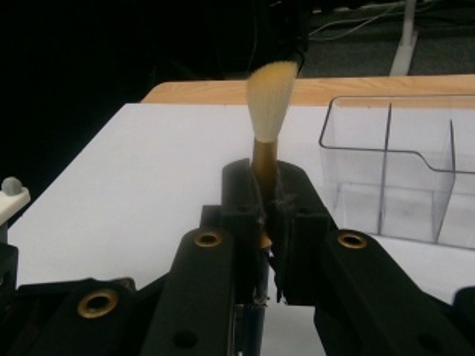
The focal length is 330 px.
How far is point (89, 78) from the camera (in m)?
1.269
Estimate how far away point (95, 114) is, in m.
1.327
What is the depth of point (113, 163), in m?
0.461
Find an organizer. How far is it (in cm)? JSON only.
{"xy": [462, 198], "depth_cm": 21.8}
